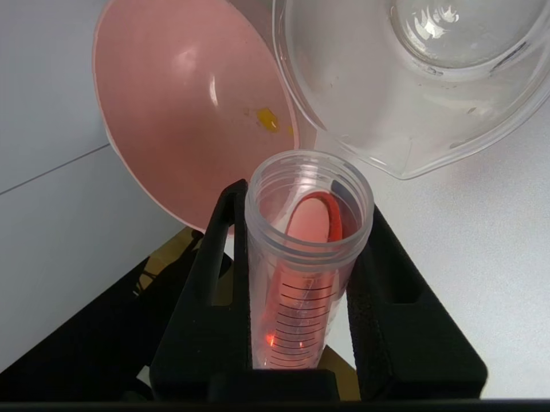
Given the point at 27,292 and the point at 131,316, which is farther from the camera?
the point at 131,316

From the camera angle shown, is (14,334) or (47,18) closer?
(47,18)

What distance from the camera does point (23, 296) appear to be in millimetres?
479

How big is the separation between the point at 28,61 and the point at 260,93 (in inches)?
6.83

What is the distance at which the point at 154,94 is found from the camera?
259 mm

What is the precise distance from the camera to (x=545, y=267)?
22.1 centimetres

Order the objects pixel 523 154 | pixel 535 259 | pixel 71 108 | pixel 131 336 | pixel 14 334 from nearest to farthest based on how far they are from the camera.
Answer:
1. pixel 523 154
2. pixel 535 259
3. pixel 71 108
4. pixel 14 334
5. pixel 131 336

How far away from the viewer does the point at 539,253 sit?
21.9 centimetres

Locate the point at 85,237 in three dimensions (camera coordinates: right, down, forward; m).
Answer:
(-0.270, 0.045, 0.513)

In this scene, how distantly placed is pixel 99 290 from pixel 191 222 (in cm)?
54.2

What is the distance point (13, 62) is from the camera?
0.827ft

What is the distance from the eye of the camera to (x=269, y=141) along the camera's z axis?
0.266m

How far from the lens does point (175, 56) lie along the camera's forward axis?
0.815 feet

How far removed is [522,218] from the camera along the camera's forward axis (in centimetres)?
21.5

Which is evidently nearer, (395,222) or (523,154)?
(523,154)

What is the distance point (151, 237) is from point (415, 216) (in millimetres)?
595

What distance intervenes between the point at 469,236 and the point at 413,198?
1.63 inches

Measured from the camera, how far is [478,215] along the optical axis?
0.228 metres

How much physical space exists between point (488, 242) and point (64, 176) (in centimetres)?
39.4

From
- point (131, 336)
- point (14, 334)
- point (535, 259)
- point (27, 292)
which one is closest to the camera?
point (535, 259)

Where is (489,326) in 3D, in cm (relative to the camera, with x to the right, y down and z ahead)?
(15.0, 8.4, 26.2)

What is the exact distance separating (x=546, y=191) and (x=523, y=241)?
1.34 inches

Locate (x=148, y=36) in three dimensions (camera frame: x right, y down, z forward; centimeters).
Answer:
(-7.9, -10.6, 22.6)
